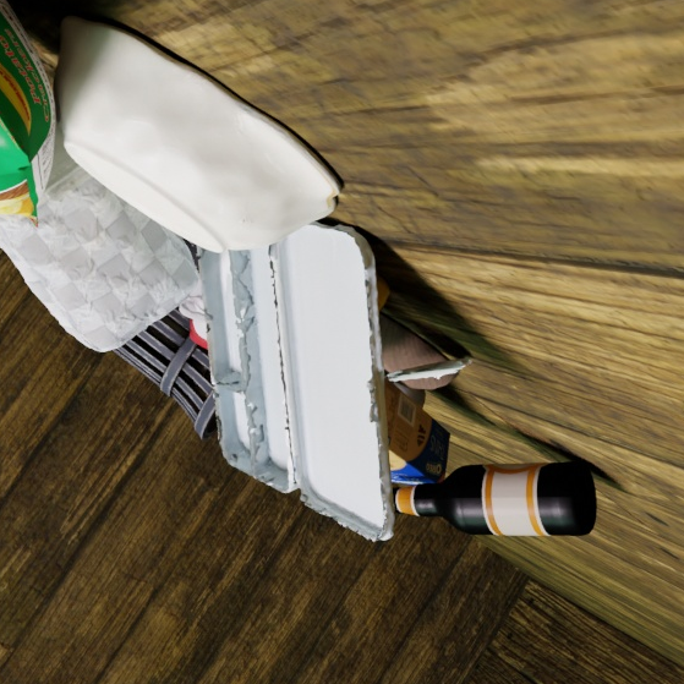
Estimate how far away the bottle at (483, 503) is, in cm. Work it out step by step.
Endpoints: (395, 498), (596, 498)
True size ~ 17.2 cm
Apparent size = 596 - 395 = 201 px
Focal length ~ 1120 px
Distance from the camera = focal length * true size / apparent size = 1120 * 17.2 / 201 = 95.8 cm
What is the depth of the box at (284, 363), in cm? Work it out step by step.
Endpoints: (318, 223), (342, 526)
True size ~ 20.2 cm
Apparent size = sqrt((342 - 318)**2 + (526 - 223)**2) = 304 px
Distance from the camera = focal length * true size / apparent size = 1120 * 20.2 / 304 = 74.4 cm
